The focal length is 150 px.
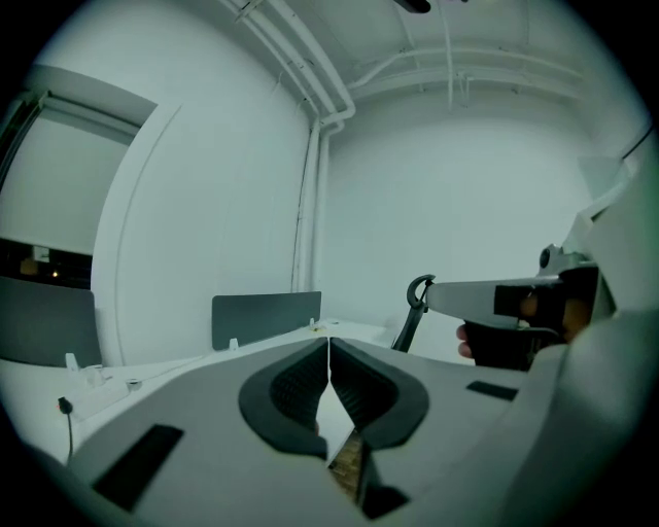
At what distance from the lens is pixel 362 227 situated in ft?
4.261

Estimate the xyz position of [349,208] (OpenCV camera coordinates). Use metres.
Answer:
(0.185, -0.506, 1.371)

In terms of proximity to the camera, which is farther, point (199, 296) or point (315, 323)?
point (315, 323)

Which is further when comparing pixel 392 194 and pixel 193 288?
pixel 392 194

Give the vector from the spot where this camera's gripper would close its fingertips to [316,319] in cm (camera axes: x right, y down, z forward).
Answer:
(-10.5, 37.5, 103.4)

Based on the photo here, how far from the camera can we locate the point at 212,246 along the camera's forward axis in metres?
0.625

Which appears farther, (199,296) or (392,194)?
(392,194)

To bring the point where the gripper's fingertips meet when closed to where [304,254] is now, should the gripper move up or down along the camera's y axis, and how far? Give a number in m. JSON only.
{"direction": "up", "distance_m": 0.117}

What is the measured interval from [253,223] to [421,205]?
49.22 inches

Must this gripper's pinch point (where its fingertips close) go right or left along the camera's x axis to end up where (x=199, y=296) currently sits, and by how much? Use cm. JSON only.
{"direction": "left", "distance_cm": 58.3}

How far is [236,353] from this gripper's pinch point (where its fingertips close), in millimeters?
683

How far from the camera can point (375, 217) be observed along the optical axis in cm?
126.9

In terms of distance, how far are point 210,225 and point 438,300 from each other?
2.754 feet

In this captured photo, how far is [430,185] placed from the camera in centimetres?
110.1

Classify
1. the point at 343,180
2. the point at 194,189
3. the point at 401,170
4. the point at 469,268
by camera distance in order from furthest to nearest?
the point at 343,180 > the point at 401,170 > the point at 469,268 > the point at 194,189

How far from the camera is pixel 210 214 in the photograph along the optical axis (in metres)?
0.608

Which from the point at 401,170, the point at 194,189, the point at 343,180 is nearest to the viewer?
the point at 194,189

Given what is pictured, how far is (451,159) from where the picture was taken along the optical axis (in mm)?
1029

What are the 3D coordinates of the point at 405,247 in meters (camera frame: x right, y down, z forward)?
(0.594, -0.126, 1.146)

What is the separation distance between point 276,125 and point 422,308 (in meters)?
1.518

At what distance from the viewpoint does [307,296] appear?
104.0cm

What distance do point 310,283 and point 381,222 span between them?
2.551 feet

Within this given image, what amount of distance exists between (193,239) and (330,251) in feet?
3.370

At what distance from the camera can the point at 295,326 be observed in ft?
3.068

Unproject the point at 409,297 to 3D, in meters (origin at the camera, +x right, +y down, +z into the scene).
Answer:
(0.339, 0.147, 0.611)

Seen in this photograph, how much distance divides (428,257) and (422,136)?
1.249 metres

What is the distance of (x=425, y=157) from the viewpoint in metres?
1.134
